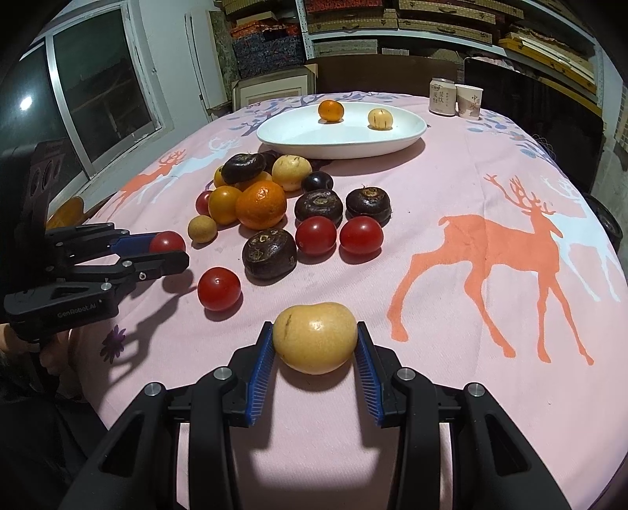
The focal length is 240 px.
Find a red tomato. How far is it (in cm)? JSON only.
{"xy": [219, 289], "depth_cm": 14.7}
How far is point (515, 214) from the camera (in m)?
0.18
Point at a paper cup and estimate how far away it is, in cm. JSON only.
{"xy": [470, 96], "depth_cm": 36.0}
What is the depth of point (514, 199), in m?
0.20
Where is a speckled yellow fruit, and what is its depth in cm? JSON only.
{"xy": [314, 339], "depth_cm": 9.7}
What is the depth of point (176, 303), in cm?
16.9
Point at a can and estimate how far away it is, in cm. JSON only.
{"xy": [441, 89], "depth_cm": 37.4}
